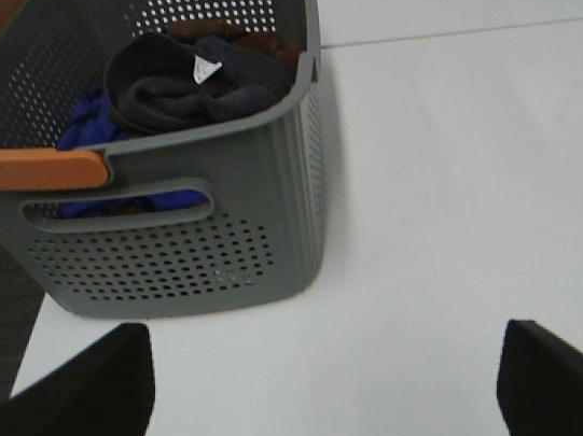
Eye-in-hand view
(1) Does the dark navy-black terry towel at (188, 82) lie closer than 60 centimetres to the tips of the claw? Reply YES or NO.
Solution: YES
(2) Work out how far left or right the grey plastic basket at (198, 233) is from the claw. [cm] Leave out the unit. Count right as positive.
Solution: -8.5
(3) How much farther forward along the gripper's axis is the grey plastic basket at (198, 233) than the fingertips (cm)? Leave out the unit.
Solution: 24.3
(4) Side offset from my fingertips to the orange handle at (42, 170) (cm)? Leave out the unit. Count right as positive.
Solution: -15.8
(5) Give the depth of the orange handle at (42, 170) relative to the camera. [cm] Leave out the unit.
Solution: 30.4
